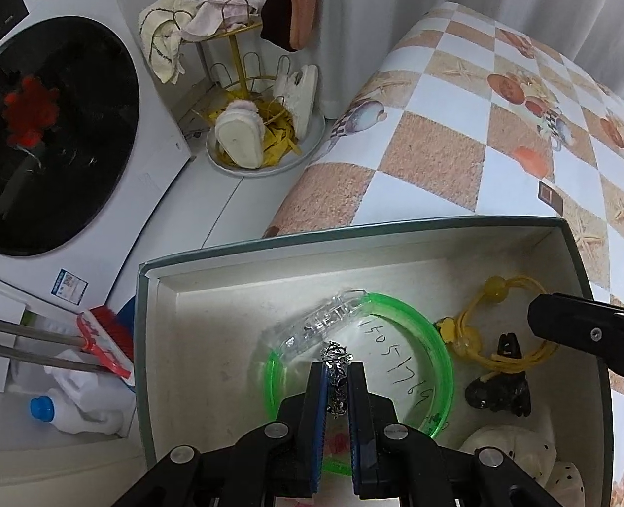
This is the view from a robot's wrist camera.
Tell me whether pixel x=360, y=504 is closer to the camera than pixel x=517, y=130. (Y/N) Y.
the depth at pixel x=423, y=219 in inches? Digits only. 4.8
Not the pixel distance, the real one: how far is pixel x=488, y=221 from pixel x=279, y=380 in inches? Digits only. 4.6
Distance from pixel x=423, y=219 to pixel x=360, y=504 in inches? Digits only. 5.1
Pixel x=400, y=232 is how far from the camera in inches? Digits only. 4.8
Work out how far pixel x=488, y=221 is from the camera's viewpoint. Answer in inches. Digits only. 4.8
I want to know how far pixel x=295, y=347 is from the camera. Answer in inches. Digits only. 4.9
